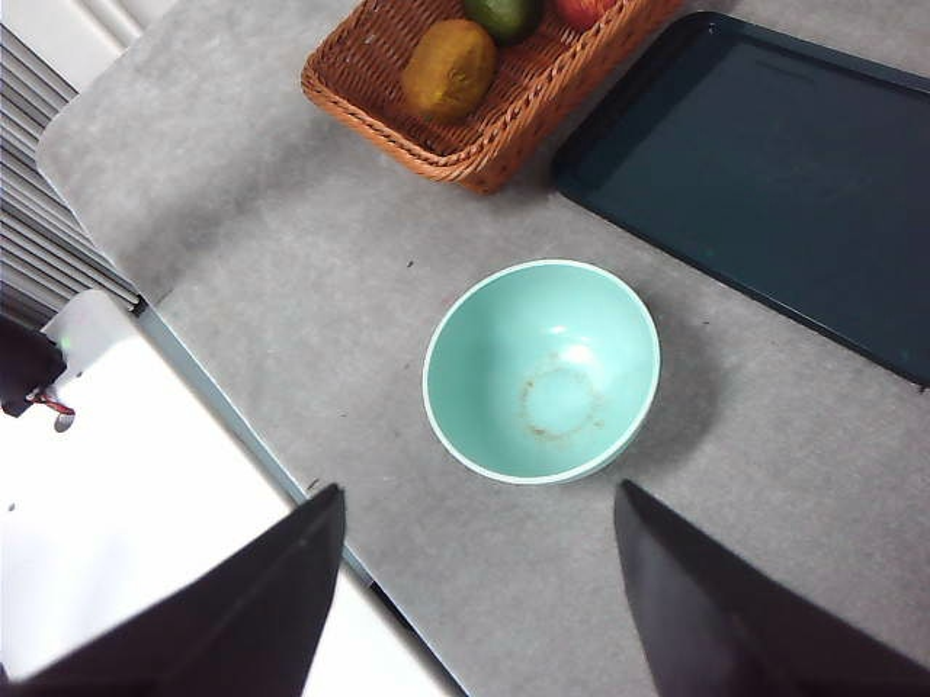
[request] State whether the teal bowl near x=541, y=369 appears left or right of the gripper.
A. right
B. left
[reply] A
[request] tool tip to the black rectangular tray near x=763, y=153, in tool frame
A. left 0.170 metres; down 0.038 metres; forward 0.301 metres
B. right 0.170 metres; down 0.038 metres; forward 0.301 metres
C. left 0.170 metres; up 0.038 metres; forward 0.301 metres
D. right 0.170 metres; up 0.038 metres; forward 0.301 metres
[reply] D
[request] In the wrist camera image, what side-to-side and up-down translation aligns the tool tip with the brown wicker basket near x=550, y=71?
A. right 0.044 metres; down 0.083 metres
B. right 0.044 metres; up 0.083 metres
C. left 0.044 metres; down 0.083 metres
D. left 0.044 metres; up 0.083 metres
[reply] B
[request] What advance is still needed to bring the fingertips level with the brown wicker basket?
A. 0.607 metres
B. 0.173 metres
C. 0.092 metres
D. 0.324 metres
[reply] D
[request] tcp to the teal bowl along the approach axis, how far
A. 0.509 metres
B. 0.246 metres
[reply] B
